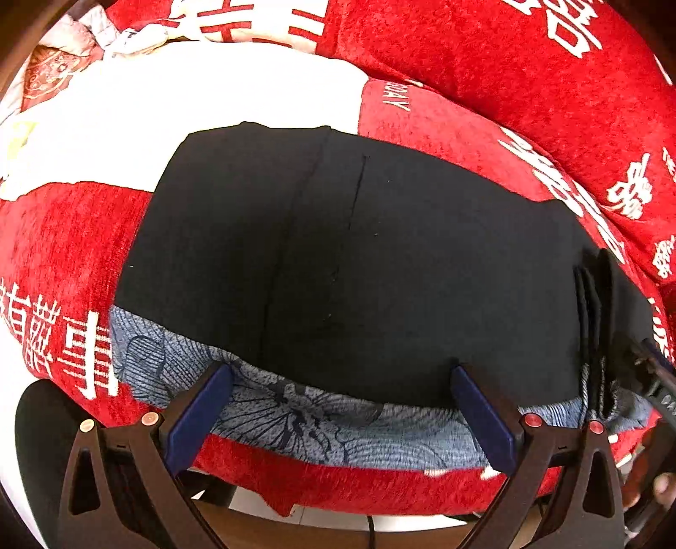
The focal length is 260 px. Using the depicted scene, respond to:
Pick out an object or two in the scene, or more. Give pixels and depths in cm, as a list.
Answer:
- blue-grey patterned cloth (317, 417): 10.2 cm
- black pants (359, 253): 11.7 cm

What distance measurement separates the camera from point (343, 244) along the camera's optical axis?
117 millimetres

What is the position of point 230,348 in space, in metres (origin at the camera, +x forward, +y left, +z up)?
(0.099, 0.045, -0.026)

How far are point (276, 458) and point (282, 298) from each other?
0.08 metres

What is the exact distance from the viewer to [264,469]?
101 mm

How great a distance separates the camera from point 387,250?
119mm

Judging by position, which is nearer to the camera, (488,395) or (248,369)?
(488,395)

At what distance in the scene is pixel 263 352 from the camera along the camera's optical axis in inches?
3.96

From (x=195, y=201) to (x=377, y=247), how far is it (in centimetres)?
9.7

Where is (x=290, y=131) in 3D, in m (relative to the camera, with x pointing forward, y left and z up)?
(0.138, 0.031, 0.095)

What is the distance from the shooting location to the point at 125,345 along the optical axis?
0.10 m

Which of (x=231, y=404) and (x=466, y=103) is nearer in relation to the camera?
(x=231, y=404)

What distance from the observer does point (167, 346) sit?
98 millimetres

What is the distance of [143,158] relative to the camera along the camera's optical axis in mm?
141

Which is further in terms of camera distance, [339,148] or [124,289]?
[339,148]

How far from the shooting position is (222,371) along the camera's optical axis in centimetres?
9.4

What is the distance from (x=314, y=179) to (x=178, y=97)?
20.9 cm

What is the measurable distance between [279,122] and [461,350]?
8.42 inches
